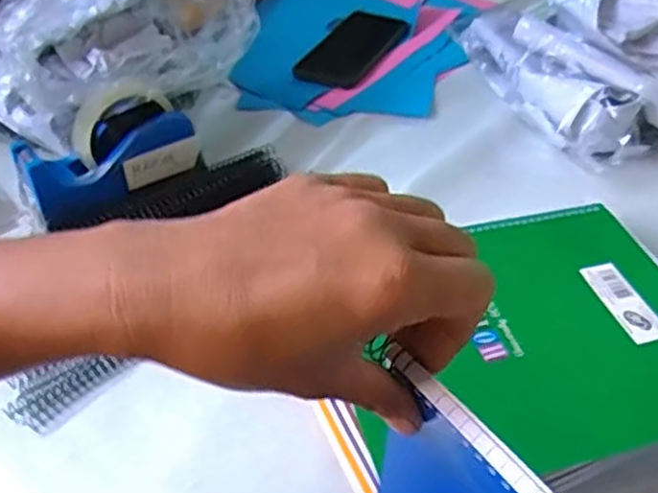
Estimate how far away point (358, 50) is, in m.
0.829
